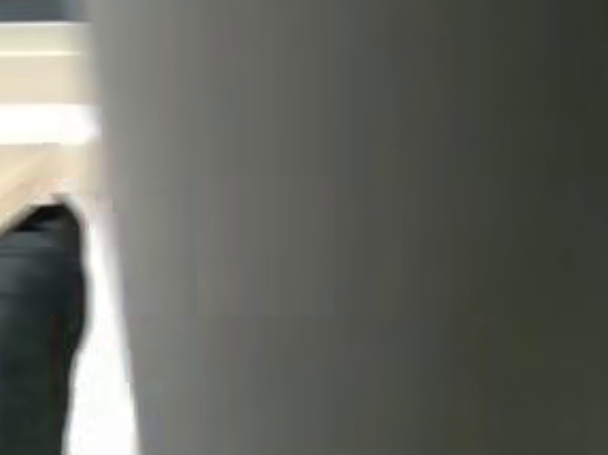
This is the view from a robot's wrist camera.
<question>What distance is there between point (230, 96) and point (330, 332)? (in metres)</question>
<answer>Just about 0.016 metres.</answer>
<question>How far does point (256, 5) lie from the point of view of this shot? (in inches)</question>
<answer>1.7 inches or so.</answer>
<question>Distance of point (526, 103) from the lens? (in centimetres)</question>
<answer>Around 4.5 centimetres.</answer>
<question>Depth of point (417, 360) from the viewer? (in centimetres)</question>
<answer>I'd say 5.3 centimetres.</answer>
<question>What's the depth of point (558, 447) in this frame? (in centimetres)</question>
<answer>Maybe 5.7 centimetres.</answer>
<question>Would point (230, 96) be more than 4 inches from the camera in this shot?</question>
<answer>no</answer>
